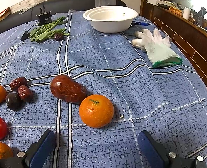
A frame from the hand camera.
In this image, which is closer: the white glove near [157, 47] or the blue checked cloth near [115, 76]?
blue checked cloth
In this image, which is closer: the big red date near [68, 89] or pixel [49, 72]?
big red date near [68, 89]
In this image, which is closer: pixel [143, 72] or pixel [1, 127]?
pixel [1, 127]
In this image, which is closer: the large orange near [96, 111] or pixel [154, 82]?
large orange near [96, 111]
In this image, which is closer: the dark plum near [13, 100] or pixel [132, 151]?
pixel [132, 151]
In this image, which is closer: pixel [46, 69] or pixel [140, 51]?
pixel [46, 69]
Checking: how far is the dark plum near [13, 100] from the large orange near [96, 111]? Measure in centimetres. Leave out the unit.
11.6
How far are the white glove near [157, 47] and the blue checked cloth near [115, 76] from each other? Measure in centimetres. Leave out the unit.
11.6
